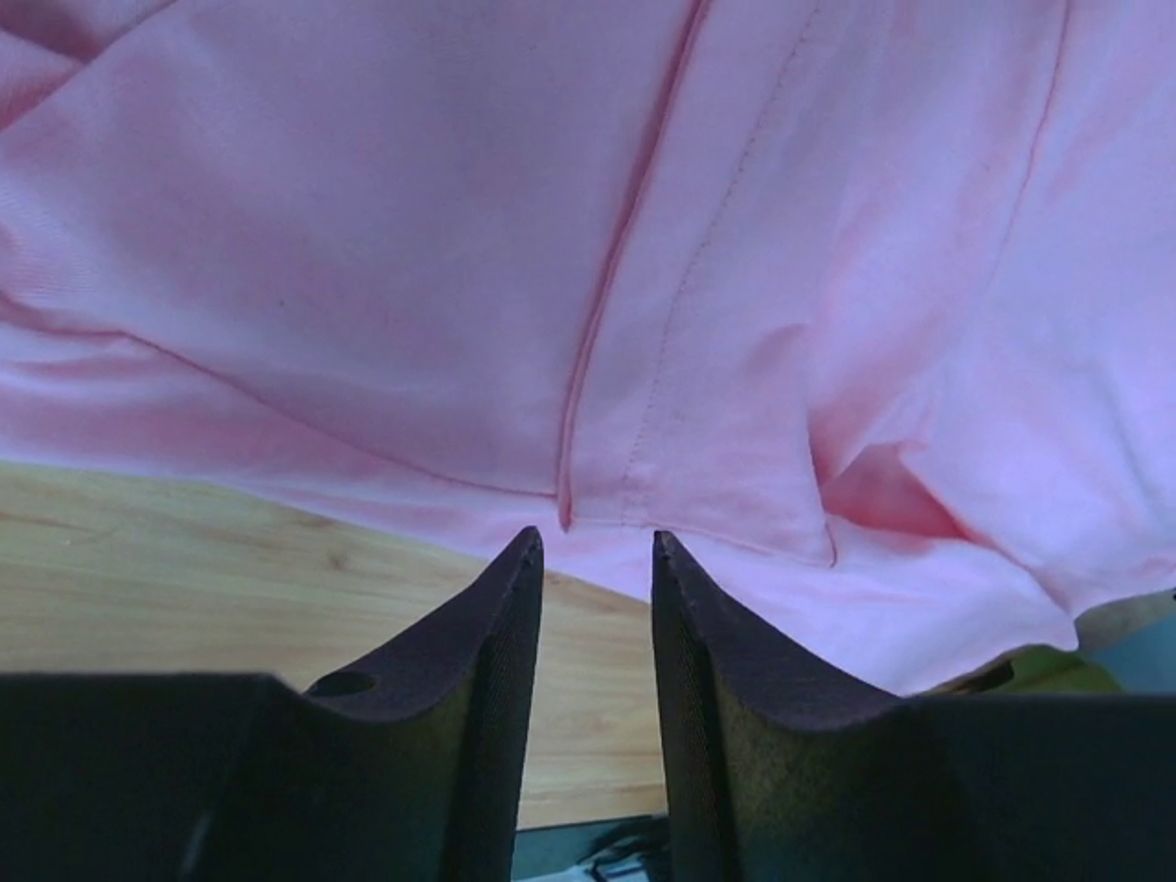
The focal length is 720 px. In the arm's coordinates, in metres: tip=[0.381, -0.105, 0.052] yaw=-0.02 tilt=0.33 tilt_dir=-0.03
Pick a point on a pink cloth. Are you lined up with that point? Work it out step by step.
Pink cloth: at (791, 283)
Going straight down, the gripper lands at: (552, 435)
Gap right in the picture ≈ 0.052 m
Gap up in the picture ≈ 0.034 m
Picture right, in the arm's axes = (cos(yaw), sin(yaw)) = (cos(-0.02), sin(-0.02)) = (1.000, -0.020)
Picture up, in the arm's axes = (-sin(yaw), cos(yaw)) = (0.020, 1.000)
Move = gap right * picture right + gap up * picture up = 0.052 * (1.000, -0.020) + 0.034 * (0.020, 1.000) = (0.053, 0.033) m
Target = tip + move = (0.381, -0.105) + (0.053, 0.033) = (0.434, -0.072) m
Distance to move = sqrt(0.053^2 + 0.033^2) = 0.062 m
Lined up (within 0.02 m)? 0.062 >= 0.02, so no
